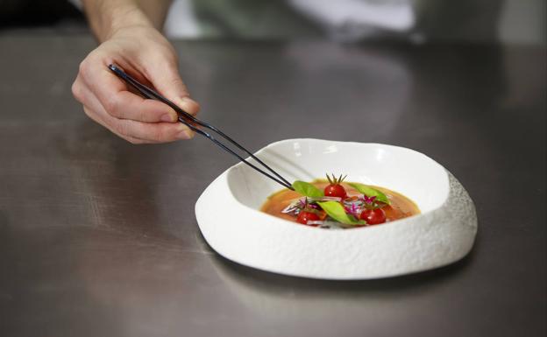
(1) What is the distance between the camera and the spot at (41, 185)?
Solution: 1149mm
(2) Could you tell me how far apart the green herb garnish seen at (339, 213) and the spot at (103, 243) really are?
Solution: 222mm
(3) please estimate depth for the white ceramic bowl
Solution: 931mm
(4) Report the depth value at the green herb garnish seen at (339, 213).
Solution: 961mm
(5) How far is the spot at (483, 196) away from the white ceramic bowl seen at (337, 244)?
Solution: 248mm
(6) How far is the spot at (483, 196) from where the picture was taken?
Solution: 1123mm
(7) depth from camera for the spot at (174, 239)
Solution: 1038mm
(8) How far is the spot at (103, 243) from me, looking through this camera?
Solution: 1032mm
